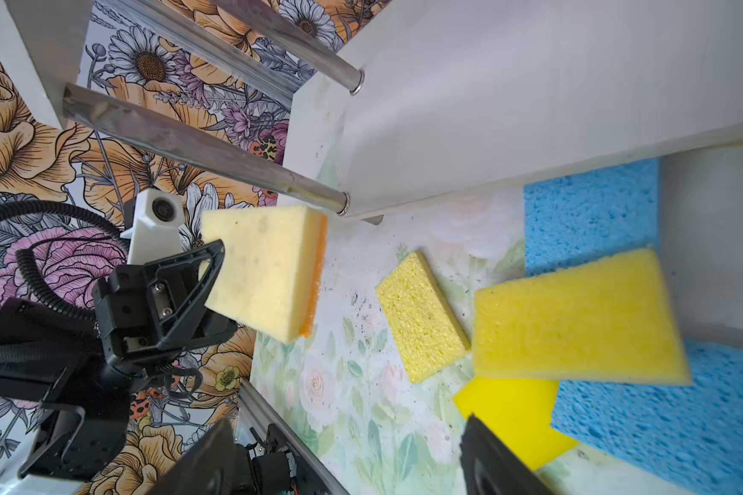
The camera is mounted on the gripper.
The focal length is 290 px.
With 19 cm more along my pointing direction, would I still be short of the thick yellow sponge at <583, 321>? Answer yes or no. no
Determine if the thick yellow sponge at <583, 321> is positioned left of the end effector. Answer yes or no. no
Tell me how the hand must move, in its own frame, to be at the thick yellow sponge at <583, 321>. right 14.6 cm, down 2.1 cm, forward 8.4 cm
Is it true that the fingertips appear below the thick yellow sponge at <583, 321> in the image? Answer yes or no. yes
